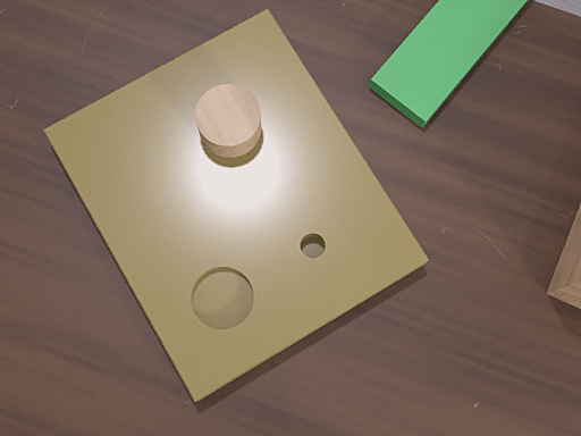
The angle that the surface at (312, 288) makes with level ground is 0 deg.
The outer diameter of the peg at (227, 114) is 0.8 in.
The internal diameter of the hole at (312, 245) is 0.3 in.
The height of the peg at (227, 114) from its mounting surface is 0.5 in.
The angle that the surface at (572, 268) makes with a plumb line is 0 deg.
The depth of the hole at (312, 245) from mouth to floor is 0.3 in.
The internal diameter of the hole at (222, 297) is 0.8 in.
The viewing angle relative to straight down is 13 deg.
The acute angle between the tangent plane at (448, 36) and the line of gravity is 90 deg.
